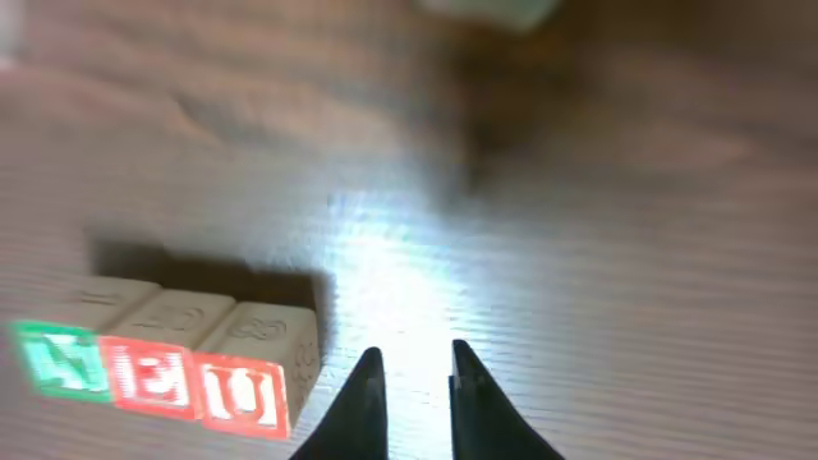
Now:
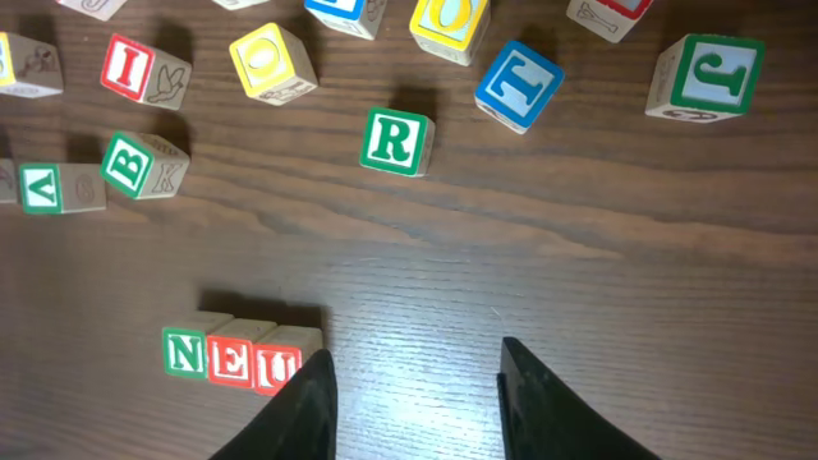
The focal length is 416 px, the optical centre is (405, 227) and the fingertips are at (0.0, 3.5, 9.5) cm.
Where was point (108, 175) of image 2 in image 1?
out of view
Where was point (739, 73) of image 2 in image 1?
out of view
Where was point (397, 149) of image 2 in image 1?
out of view
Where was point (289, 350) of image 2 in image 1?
[259, 366]
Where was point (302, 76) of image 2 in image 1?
out of view
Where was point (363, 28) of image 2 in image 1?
out of view
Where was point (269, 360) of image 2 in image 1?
[224, 381]
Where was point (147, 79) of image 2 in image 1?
out of view
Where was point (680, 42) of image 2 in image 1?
out of view
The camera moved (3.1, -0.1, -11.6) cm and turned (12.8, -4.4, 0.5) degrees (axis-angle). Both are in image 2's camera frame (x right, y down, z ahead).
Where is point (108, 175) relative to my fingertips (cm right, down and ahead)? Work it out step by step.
Same point in image 1: out of view, so can't triangulate
Depth ≈ 24.0 cm
Right of the camera ≈ -17.4 cm
Down from the camera ≈ -3.1 cm
Offset = (right, down, depth) - fingertips = (-17.4, -3.1, 24.0) - (0.0, 3.5, 9.5) = (-17.4, -6.6, 14.5) cm
Would closing now pinch that exact spot? no
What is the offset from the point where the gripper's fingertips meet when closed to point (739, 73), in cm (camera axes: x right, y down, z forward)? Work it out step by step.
Same point in image 1: out of view, so can't triangulate
Depth ≈ 16.9 cm
Right of the camera ≈ 13.8 cm
Down from the camera ≈ -6.4 cm
Offset = (right, down, depth) - fingertips = (13.8, -6.4, 16.9) - (0.0, 3.5, 9.5) = (13.8, -9.9, 7.4) cm
Would closing now pinch that exact spot? no
